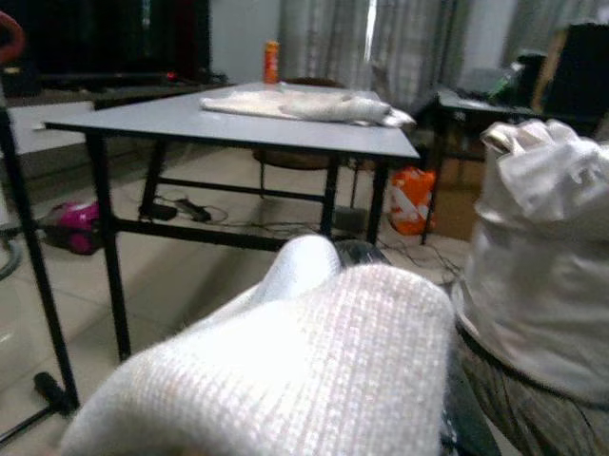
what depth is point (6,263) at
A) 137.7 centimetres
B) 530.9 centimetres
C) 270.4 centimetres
A
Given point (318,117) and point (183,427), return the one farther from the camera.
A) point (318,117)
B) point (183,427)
A
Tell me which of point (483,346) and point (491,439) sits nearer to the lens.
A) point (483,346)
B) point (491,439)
B
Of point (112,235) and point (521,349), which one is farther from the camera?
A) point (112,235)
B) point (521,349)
A
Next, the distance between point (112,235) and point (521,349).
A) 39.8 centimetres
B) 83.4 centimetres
B
